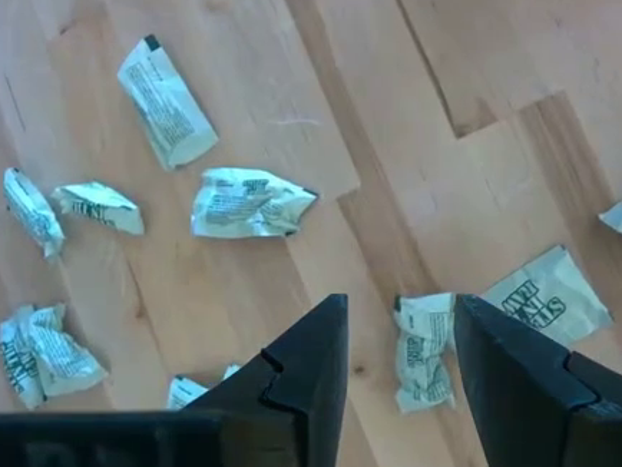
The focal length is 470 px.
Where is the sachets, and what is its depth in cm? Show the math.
Position in the image: (248, 202)
Edge pixels: (254, 169), (254, 237)
Size in pixels = 237 - 169 = 68 px
True size ≈ 3.0 cm
Distance = focal length * true size / size in pixels = 470 * 3.0 / 68 = 20.7 cm
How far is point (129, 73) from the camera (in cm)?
22.0
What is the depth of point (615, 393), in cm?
6.3
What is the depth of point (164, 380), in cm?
23.6
